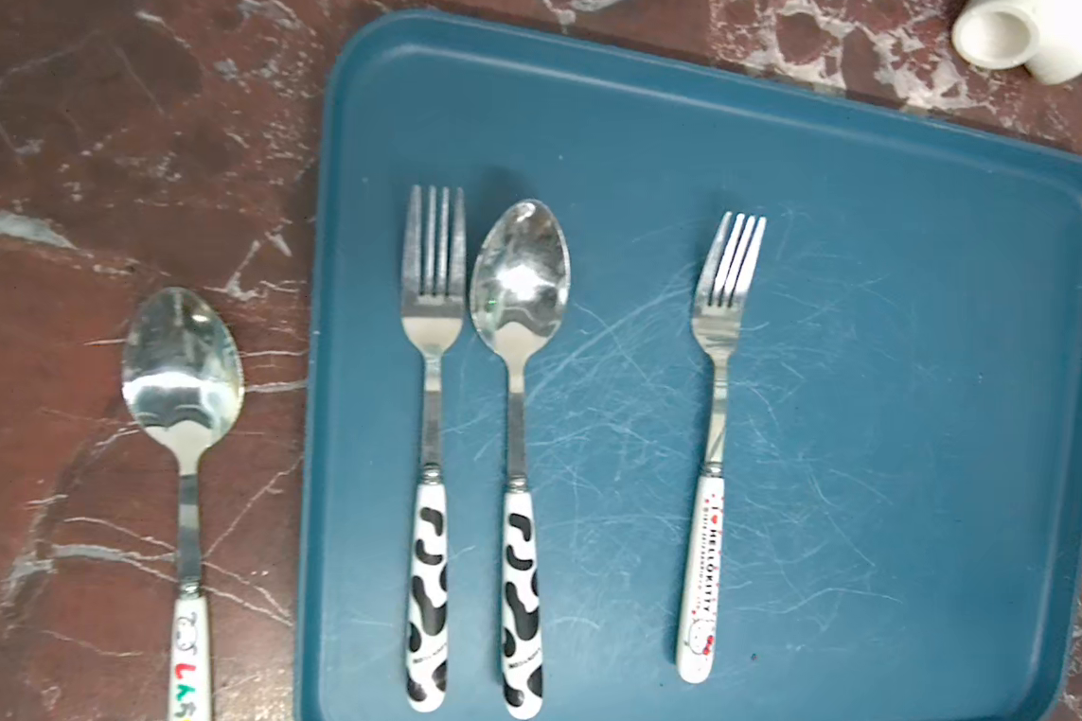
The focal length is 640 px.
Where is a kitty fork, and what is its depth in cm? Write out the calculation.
Pixel: (716, 446)
Endpoints: (680, 676), (735, 212)
Size in pixels = √((735 − 680)² + (676 − 212)²) = 467 px
Actual size ≈ 17.9 cm
Depth = focal length × actual size ÷ size in pixels = 640 × 17.9 ÷ 467 = 24.5 cm
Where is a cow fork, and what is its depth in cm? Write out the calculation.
Pixel: (429, 458)
Endpoints: (433, 185), (433, 711)
Size in pixels = 711 − 185 = 526 px
Actual size ≈ 18.1 cm
Depth = focal length × actual size ÷ size in pixels = 640 × 18.1 ÷ 526 = 22.0 cm
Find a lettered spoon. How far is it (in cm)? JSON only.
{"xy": [188, 536], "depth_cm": 22.6}
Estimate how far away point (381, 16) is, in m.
0.232
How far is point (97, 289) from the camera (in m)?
0.217
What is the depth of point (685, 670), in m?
0.266
